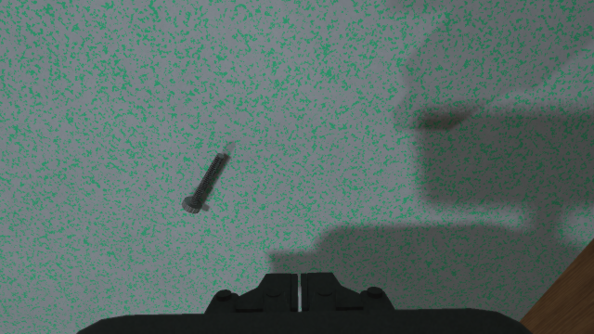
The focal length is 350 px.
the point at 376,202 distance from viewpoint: 18.1 centimetres
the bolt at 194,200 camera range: 17.2 centimetres
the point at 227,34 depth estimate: 14.9 centimetres
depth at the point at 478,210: 18.3 centimetres
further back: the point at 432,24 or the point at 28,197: the point at 28,197
